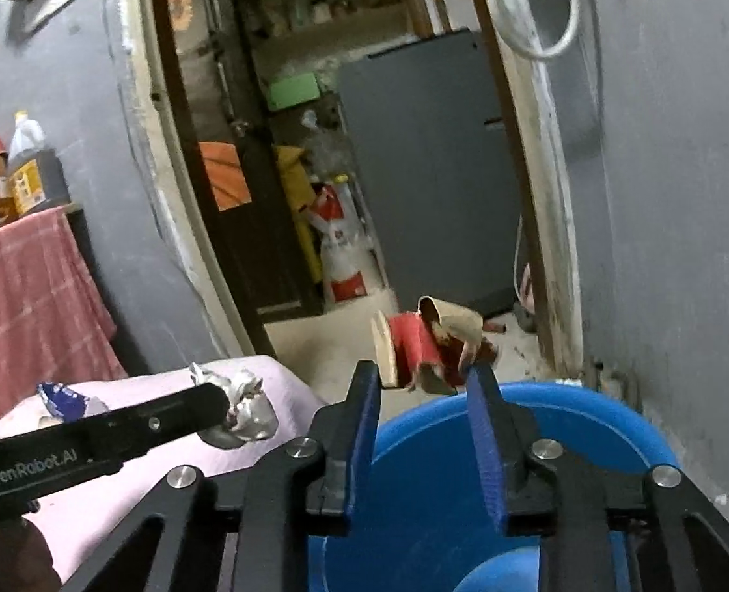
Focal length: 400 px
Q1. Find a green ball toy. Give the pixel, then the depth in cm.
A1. Not found.

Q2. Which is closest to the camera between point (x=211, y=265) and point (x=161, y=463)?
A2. point (x=161, y=463)

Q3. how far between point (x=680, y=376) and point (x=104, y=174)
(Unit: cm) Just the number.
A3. 118.6

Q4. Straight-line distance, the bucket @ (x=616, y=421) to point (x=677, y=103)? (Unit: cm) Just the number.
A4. 46.0

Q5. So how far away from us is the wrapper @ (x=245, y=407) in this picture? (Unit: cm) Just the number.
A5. 16.3

